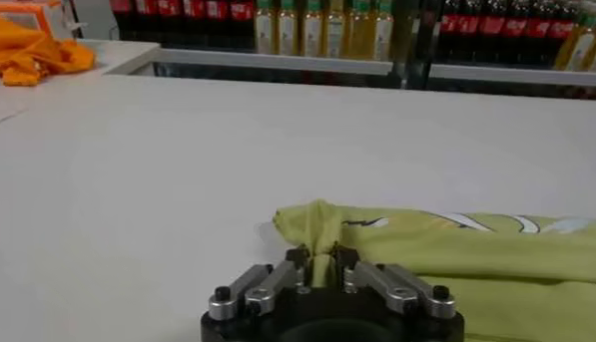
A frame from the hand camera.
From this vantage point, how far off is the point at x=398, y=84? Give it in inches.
From where the picture was taken, the point at x=398, y=84 is about 39.2 inches away.
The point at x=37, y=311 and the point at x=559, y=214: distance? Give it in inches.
From the point at x=37, y=311 to the point at x=559, y=214 it is 16.0 inches.
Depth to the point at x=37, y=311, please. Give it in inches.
The point at x=37, y=311 is at a depth of 7.4 inches.
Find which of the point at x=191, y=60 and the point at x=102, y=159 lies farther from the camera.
Comparing how far the point at x=191, y=60 and the point at x=102, y=159 are from the camera, the farther is the point at x=191, y=60.
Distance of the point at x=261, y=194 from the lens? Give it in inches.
Measured from the camera, the point at x=261, y=194 is 11.7 inches away.
